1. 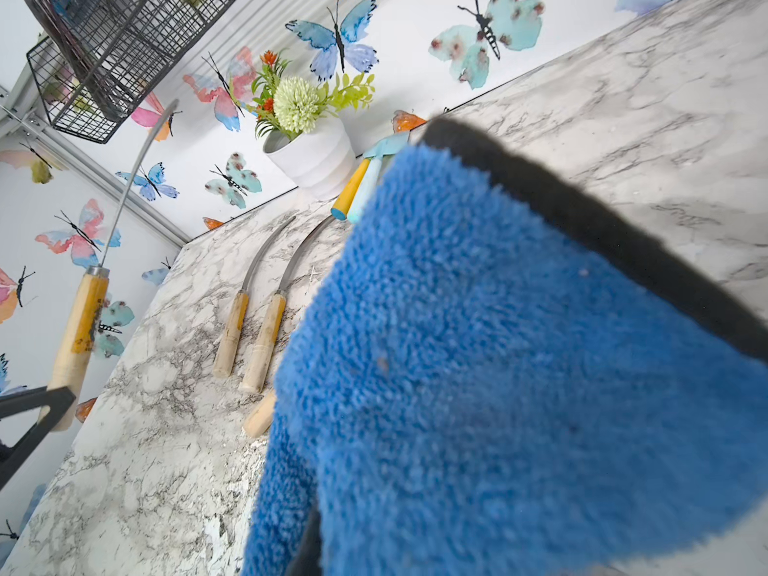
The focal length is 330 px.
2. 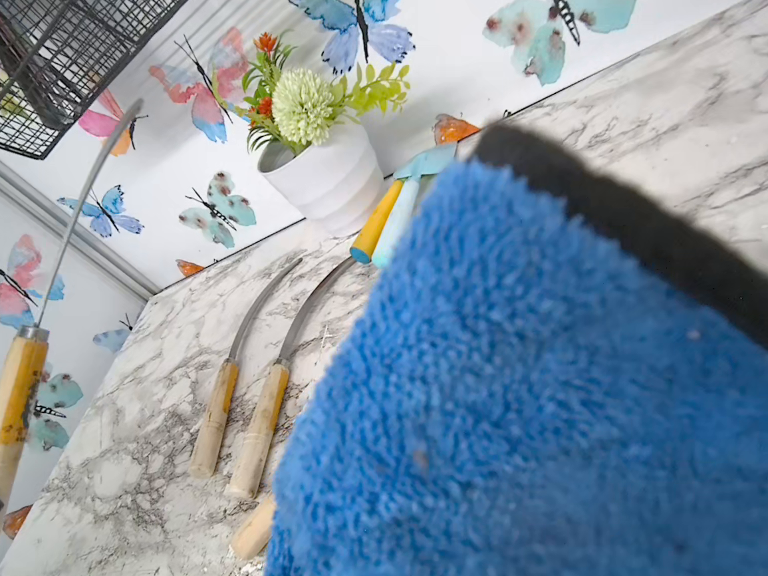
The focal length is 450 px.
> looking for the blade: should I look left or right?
left
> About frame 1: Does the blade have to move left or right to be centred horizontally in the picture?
right
